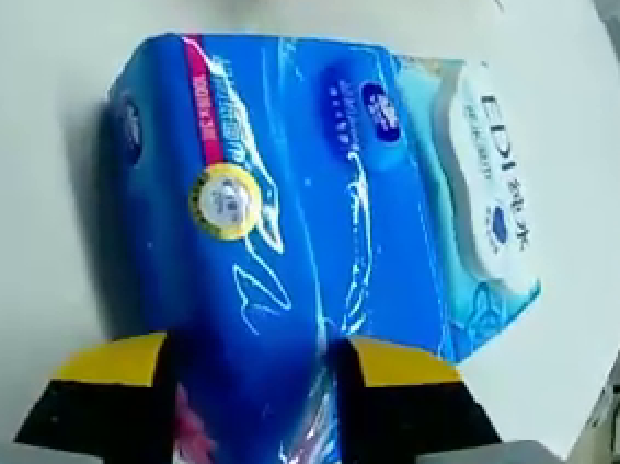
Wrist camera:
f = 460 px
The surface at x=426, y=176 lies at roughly 17.3 cm from the camera.
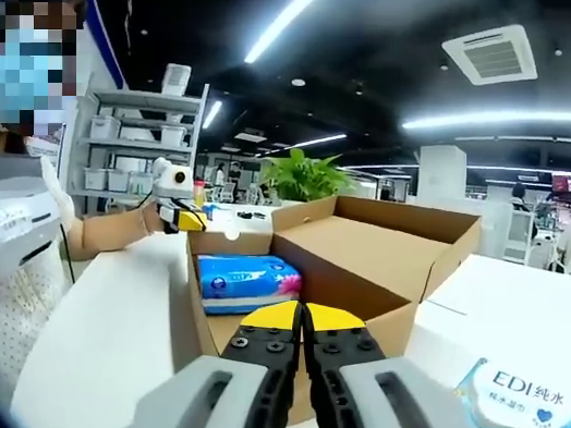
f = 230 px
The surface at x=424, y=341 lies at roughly 22.2 cm from the camera.
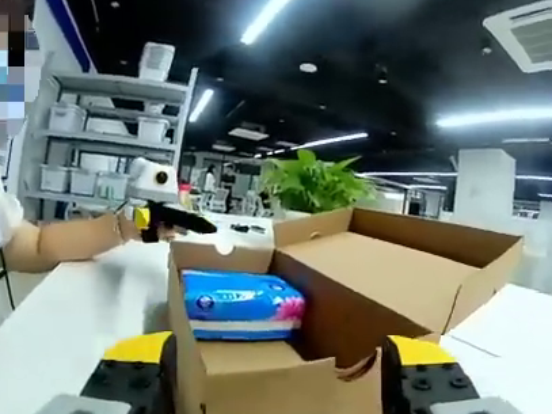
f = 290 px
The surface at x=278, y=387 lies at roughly 11.4 cm from the camera.
